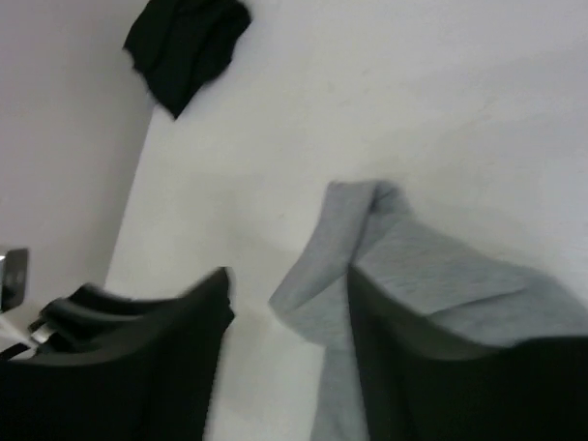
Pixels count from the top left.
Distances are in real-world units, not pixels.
Question: How far would I have to move to get from point x=445, y=214 to point x=198, y=391 in a straight line? Tell me briefly.
Answer: That's roughly 25.6 cm.

Question: Are the camera and point x=501, y=9 separated by more than 60 cm? True or false?
Answer: false

Question: Find the depth of point x=110, y=107. Tell me briefly.
Answer: Roughly 72.0 cm from the viewpoint.

Question: Calculate the distance from point x=501, y=9 to point x=110, y=107. Tell me briefly.
Answer: Just about 66.1 cm.

Question: In this picture, how far from the camera is point x=175, y=372? Tell me briefly.
Answer: Approximately 8.2 cm.

Question: What's the z-distance of point x=249, y=390 from the camera? Tell me briefly.
Answer: 39.6 cm or so.

